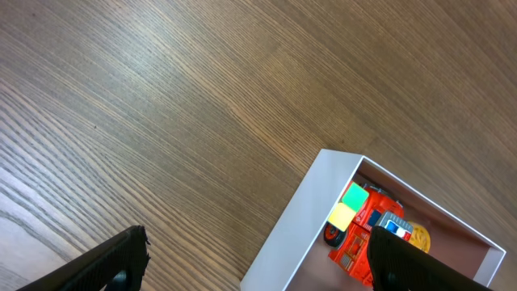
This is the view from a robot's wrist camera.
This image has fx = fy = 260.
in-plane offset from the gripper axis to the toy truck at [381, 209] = right 13.7 centimetres, then down 12.0 centimetres
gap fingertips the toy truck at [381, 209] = 24.3 centimetres
